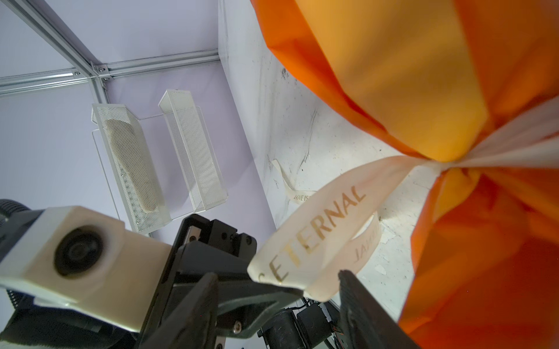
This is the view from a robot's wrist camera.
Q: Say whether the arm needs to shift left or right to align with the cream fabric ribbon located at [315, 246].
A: Right.
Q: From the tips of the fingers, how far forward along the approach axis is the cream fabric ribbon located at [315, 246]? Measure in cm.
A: 0.5 centimeters.
